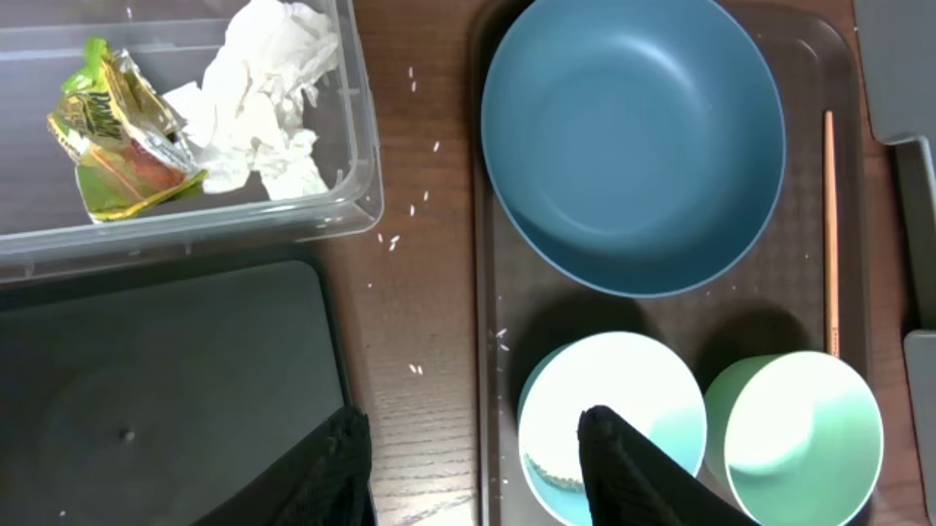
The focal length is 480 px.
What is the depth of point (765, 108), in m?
0.305
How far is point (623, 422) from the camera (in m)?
0.082
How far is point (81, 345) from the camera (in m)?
0.272
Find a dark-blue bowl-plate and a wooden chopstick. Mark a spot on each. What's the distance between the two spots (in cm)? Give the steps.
Dark-blue bowl-plate: pixel (635, 136), depth ≈ 33.5 cm
Wooden chopstick: pixel (829, 319), depth ≈ 35.8 cm
Offset across the image ≈ 20.5 cm
Depth offset = 35.8 - 33.5 = 2.3 cm
Straight-line distance = sqrt(offset across the image^2 + depth offset^2) = sqrt(20.5^2 + 2.3^2) = 20.6 cm
